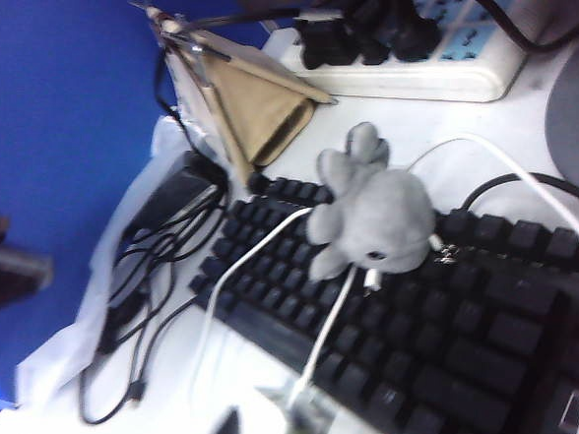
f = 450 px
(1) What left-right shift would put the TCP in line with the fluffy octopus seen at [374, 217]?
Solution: Close to 0.040 meters right.
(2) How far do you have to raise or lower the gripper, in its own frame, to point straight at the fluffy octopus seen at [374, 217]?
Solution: The gripper should go 0.027 meters down.
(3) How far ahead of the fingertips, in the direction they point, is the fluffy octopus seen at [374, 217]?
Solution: Estimated 0.132 meters.
